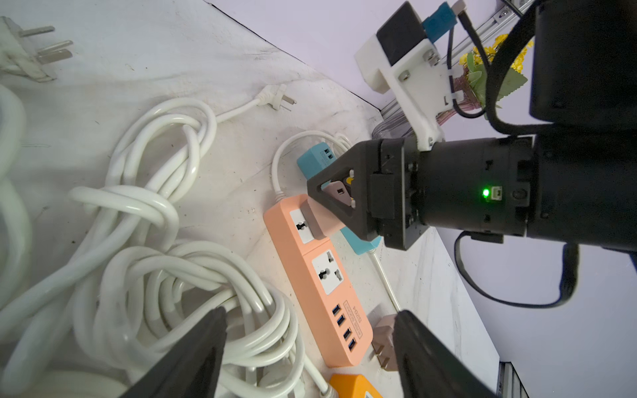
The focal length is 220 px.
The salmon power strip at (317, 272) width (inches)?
2.2 in
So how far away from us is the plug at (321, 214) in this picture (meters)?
0.222 m
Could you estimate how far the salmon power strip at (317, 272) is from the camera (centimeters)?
21.8 cm
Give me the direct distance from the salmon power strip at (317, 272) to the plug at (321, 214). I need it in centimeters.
5.4 cm
